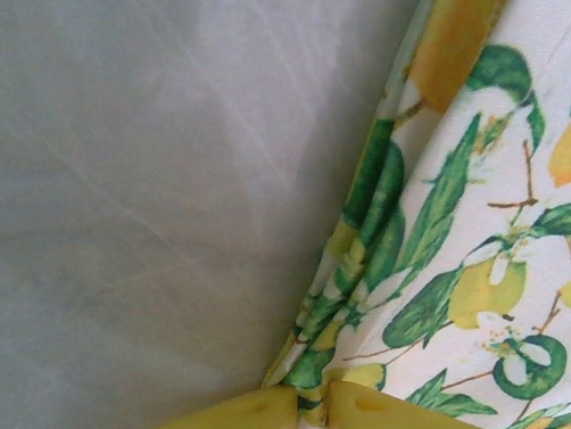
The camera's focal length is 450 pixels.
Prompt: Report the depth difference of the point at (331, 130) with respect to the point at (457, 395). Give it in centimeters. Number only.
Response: -3.6

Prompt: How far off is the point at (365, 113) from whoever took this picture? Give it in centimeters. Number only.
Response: 7.1

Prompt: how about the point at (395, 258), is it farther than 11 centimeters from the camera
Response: no

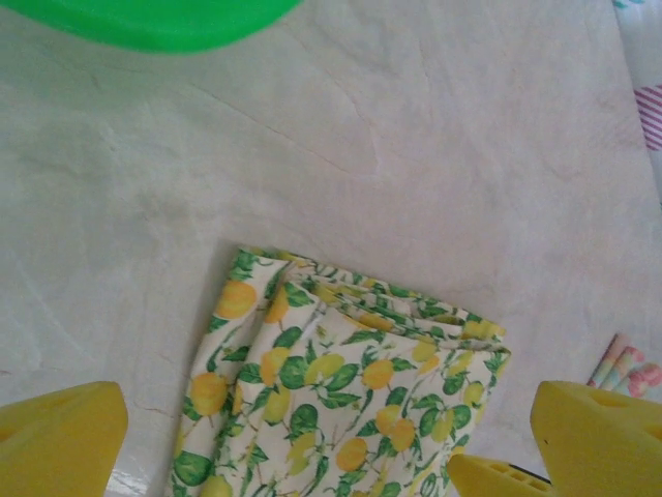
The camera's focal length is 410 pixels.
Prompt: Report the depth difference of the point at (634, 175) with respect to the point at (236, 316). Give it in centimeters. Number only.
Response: 23.9

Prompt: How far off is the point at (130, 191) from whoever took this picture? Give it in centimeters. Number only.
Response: 18.4

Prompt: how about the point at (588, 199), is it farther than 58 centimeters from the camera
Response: no

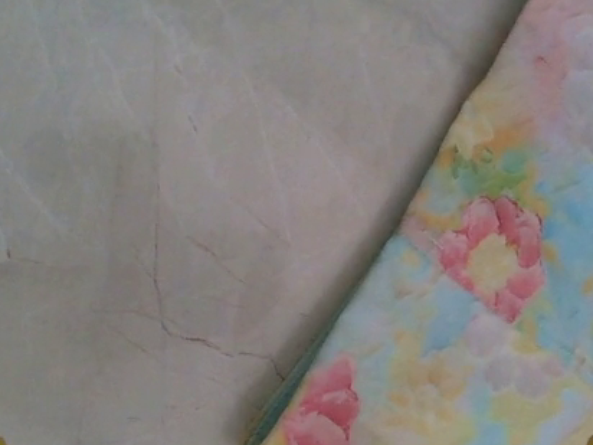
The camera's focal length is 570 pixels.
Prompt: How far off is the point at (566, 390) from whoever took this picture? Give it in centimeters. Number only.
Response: 21.1

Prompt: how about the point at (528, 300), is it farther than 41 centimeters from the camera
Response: no

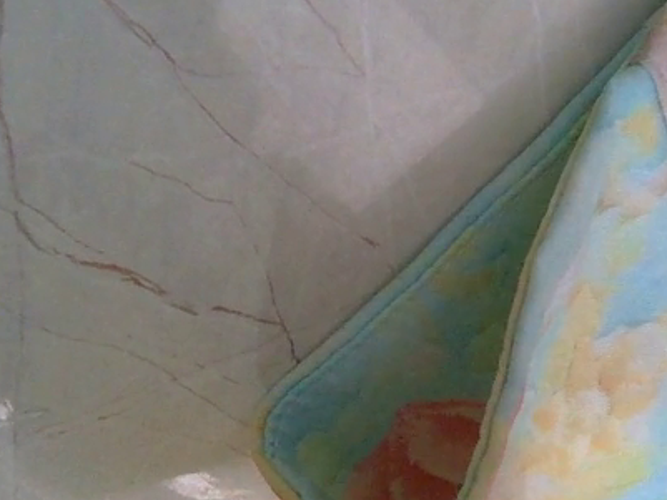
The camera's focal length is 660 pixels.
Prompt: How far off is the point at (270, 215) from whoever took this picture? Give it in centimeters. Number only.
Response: 8.7

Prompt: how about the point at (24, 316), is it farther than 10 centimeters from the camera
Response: no

